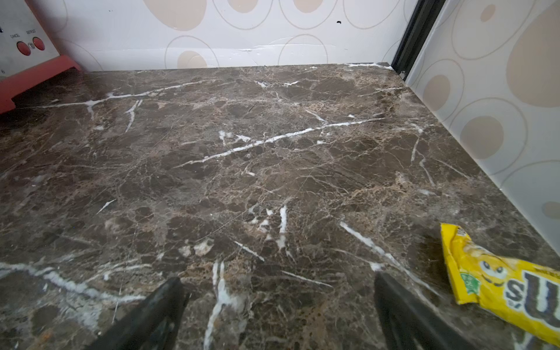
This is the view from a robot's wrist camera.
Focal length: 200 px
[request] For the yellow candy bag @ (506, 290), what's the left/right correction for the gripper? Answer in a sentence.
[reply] With respect to the gripper tips, the lateral displacement of the yellow candy bag @ (506, 290) is 15.1 centimeters to the right.
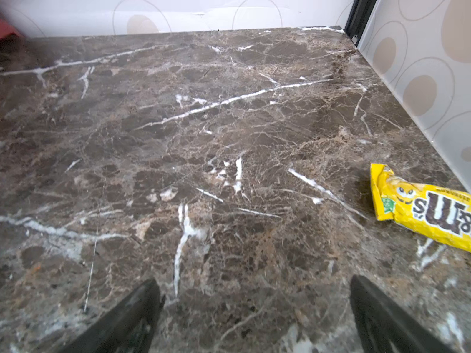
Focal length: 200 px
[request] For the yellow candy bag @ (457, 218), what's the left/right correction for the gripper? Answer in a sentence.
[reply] With respect to the gripper tips, the lateral displacement of the yellow candy bag @ (457, 218) is 16.7 centimeters to the right.
